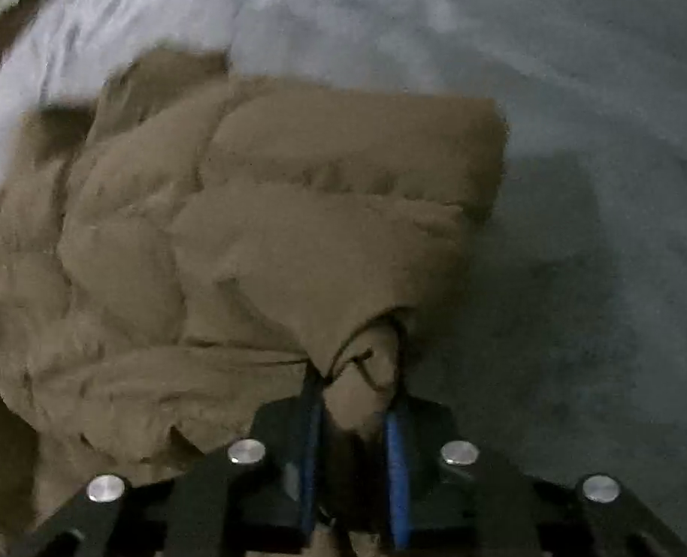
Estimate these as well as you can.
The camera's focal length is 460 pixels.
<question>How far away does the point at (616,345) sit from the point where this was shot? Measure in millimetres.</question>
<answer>160 millimetres</answer>
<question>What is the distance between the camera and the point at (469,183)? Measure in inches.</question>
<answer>5.7 inches</answer>
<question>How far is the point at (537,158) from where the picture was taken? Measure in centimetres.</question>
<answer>21.5 centimetres</answer>
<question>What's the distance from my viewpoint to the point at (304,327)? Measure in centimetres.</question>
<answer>12.3 centimetres</answer>
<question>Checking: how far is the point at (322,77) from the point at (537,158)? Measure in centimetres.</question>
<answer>17.1 centimetres</answer>
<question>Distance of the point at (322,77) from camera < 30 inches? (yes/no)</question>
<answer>Yes</answer>
